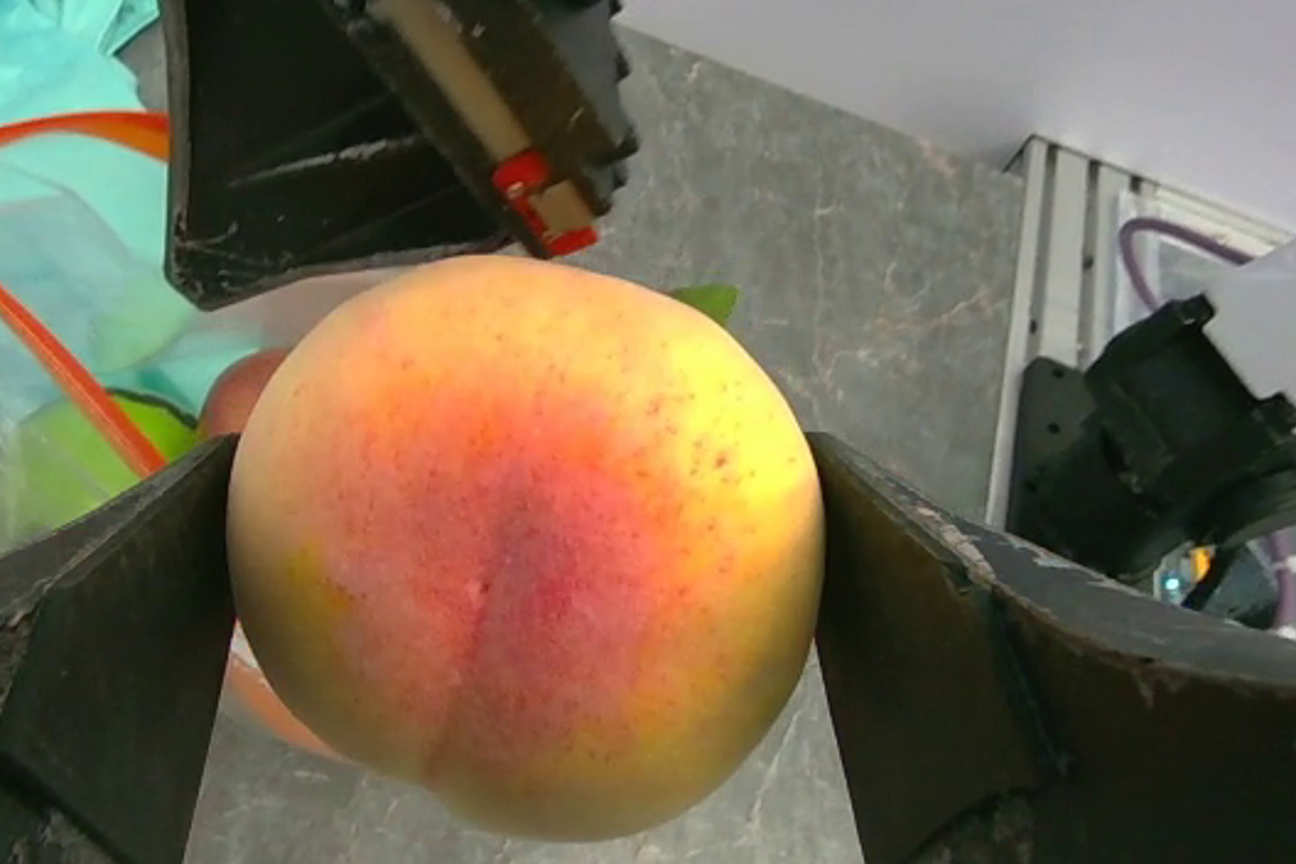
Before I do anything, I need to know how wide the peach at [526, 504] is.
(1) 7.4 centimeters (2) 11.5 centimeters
1
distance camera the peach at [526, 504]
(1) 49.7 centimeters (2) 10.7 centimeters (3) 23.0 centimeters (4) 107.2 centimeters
2
